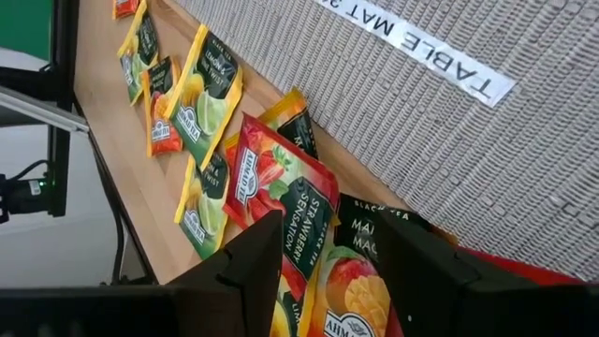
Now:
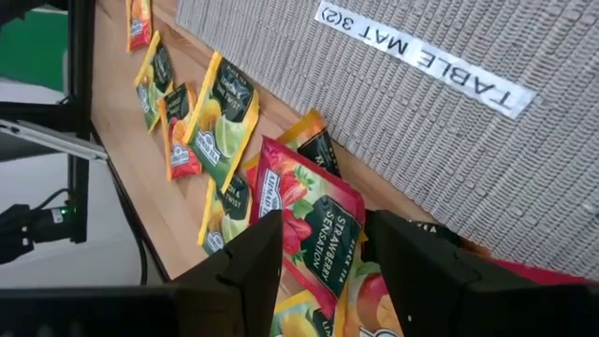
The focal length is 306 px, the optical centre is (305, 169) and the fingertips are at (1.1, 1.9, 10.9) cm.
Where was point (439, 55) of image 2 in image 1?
[424, 38]
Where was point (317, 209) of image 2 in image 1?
[292, 190]
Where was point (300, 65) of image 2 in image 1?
[286, 42]
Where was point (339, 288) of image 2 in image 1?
[309, 271]
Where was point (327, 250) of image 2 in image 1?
[299, 232]
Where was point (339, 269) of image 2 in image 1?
[310, 251]
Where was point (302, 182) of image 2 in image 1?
[280, 162]
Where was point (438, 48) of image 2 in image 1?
[423, 31]
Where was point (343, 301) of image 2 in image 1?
[312, 284]
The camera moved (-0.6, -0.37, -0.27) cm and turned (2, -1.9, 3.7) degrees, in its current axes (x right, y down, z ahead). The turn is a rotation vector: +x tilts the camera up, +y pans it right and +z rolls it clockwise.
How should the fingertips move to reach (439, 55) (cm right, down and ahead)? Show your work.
Same point in image 1: (424, 38)
Lens distortion: small
Without the rotation = (424, 38) rotated by (-2, 1.9, -3.7) degrees = (426, 41)
Shift in y = 41 - 55 = -14 px
Pixels from centre = 41 - 169 = -128 px
Depth = (focal length * move down - pixels from centre * move ahead) / shift = (306 * (-0.37) - (-128) * (-0.27)) / (-14) = (-113.22 - 34.56) / (-14) = -147.78 / (-14) = 10.6 cm
Right of the camera = (x - centre x) * depth / focal length = (439 - 305) * 10.6 / 306 = 4.6 cm
Down from the camera = (y - centre y) * depth / focal length = (55 - 169) * 10.6 / 306 = -3.9 cm
From the fingertips = (right, down, depth) - fingertips = (4.6, -3.9, 10.6) - (1.1, 1.9, 10.9) = (3.5, -5.8, -0.3) cm
Would closing now pinch that exact spot? no
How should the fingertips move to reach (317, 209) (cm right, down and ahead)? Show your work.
Same point in image 1: (292, 190)
Lens distortion: small
Without the rotation = (292, 190) rotated by (-2, 1.9, -3.7) degrees = (304, 201)
Shift in x = 304 - 317 = -13 px
Pixels from centre = 304 - 305 = -1 px
Depth = (focal length * move right - pixels from centre * move ahead) / shift = (306 * (-0.6) - (-1) * (-0.27)) / (-13) = (-183.6 - 0.27) / (-13) = -183.87 / (-13) = 14.1 cm
Right of the camera = (x - centre x) * depth / focal length = (317 - 305) * 14.1 / 306 = 0.6 cm
Down from the camera = (y - centre y) * depth / focal length = (209 - 169) * 14.1 / 306 = 1.8 cm
From the fingertips = (right, down, depth) - fingertips = (0.6, 1.8, 14.1) - (1.1, 1.9, 10.9) = (-0.5, -0.1, 3.2) cm
Would closing now pinch that exact spot? no
